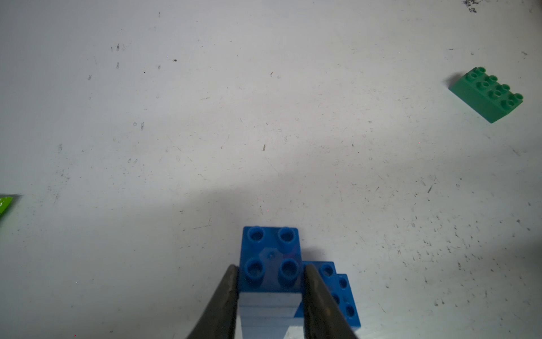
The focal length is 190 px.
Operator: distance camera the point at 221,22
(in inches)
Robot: 12.4 in
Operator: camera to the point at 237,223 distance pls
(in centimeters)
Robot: 19.7 cm
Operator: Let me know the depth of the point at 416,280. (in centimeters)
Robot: 17.7 cm
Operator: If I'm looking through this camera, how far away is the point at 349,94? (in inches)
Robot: 10.1 in
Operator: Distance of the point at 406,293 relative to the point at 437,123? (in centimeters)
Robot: 19.1 cm
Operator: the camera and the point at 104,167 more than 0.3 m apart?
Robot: no
